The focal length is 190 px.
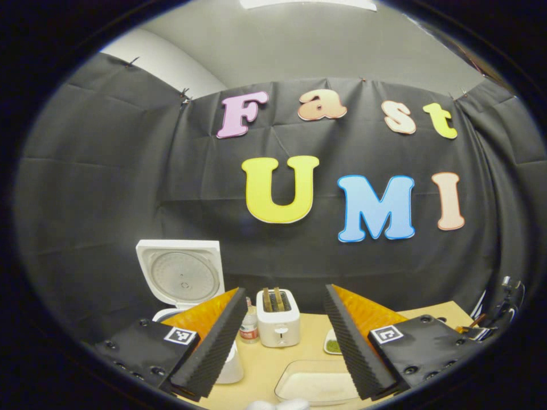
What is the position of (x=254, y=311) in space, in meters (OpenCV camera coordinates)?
(-0.071, 0.410, 0.517)

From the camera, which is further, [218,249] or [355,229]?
[355,229]

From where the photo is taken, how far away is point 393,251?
0.69m

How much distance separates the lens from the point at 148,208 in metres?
0.89

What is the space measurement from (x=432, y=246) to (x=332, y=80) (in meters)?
1.22

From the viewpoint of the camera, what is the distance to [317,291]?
0.78 metres

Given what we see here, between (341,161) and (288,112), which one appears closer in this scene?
(341,161)

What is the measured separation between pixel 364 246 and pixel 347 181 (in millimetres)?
346

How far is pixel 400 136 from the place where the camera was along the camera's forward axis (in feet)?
2.30

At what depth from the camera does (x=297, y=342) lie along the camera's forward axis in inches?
18.41

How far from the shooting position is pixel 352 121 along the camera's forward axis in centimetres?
77.8

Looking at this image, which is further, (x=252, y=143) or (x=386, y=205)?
(x=252, y=143)

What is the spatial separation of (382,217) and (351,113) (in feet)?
2.04

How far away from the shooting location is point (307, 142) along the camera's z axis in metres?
0.84

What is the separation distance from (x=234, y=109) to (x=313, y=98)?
1.602 feet

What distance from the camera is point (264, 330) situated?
1.476 ft

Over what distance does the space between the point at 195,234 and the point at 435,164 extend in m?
1.37

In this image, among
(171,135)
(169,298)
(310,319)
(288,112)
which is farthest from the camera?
(171,135)

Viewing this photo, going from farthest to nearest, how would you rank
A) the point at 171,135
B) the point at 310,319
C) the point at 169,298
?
the point at 171,135
the point at 310,319
the point at 169,298

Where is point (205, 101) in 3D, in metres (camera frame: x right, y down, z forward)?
(-0.501, -0.852, 1.051)

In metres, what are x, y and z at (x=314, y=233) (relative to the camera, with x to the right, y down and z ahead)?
(0.187, 0.148, 0.798)

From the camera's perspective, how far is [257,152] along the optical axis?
90.7 centimetres

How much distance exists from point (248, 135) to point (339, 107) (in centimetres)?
52.8
